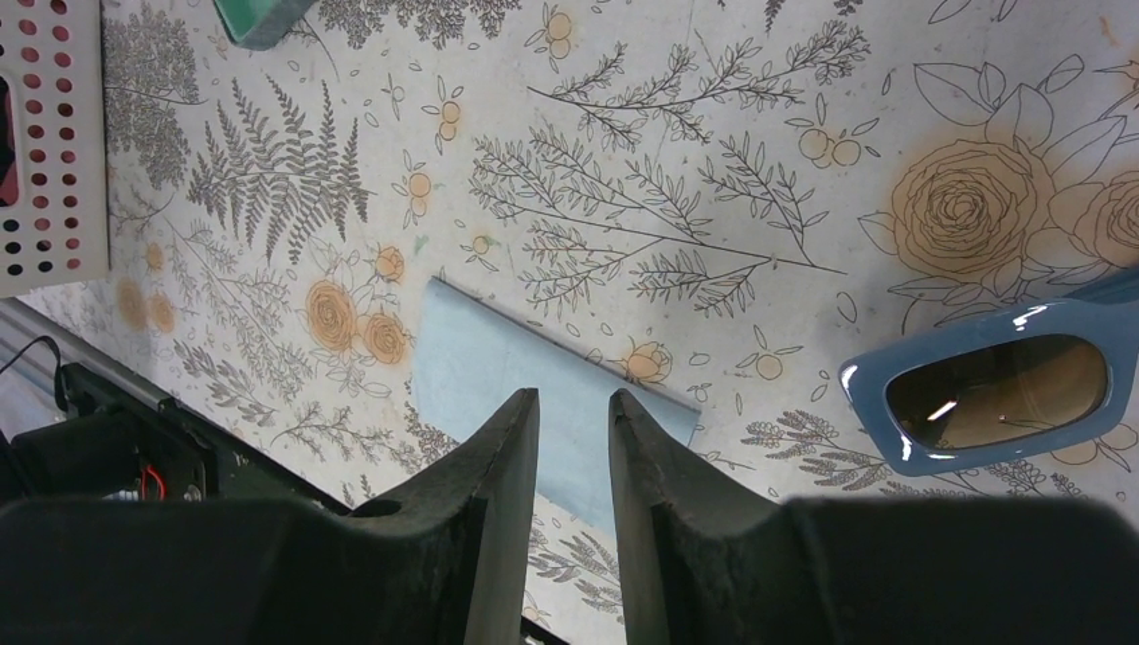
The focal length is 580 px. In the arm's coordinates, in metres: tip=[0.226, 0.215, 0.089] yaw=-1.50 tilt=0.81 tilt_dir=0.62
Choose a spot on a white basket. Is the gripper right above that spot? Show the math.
White basket: at (53, 225)
Spot straight below the gripper: (682, 335)
Error right in the picture ≈ -0.417 m
Error up in the picture ≈ 0.039 m
Picture right, in the arm's axes = (cos(yaw), sin(yaw)) = (cos(-1.50), sin(-1.50)) = (0.071, -0.997)
Picture up, in the arm's axes = (-sin(yaw), cos(yaw)) = (0.997, 0.071)
Move = error right × picture right + error up × picture up = -0.417 × (0.071, -0.997) + 0.039 × (0.997, 0.071) = (0.009, 0.419) m
New position = tip + move = (0.226, 0.215) + (0.009, 0.419) = (0.235, 0.634) m
Distance to move = √(0.009² + 0.419²) = 0.419 m
Lined up (within 0.02 m)? 0.419 ≥ 0.02, so no
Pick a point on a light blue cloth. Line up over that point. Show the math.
Light blue cloth: at (480, 356)
Spot straight below the gripper: (682, 335)
Error right in the picture ≈ -0.096 m
Error up in the picture ≈ -0.020 m
Picture right, in the arm's axes = (cos(yaw), sin(yaw)) = (cos(-1.50), sin(-1.50)) = (0.071, -0.997)
Picture up, in the arm's axes = (-sin(yaw), cos(yaw)) = (0.997, 0.071)
Move = error right × picture right + error up × picture up = -0.096 × (0.071, -0.997) + (-0.020) × (0.997, 0.071) = (-0.027, 0.094) m
New position = tip + move = (0.226, 0.215) + (-0.027, 0.094) = (0.199, 0.309) m
Distance to move = √((-0.027)² + 0.094²) = 0.098 m
Lined up before moving (within 0.02 m)? 0.098 ≥ 0.02, so no
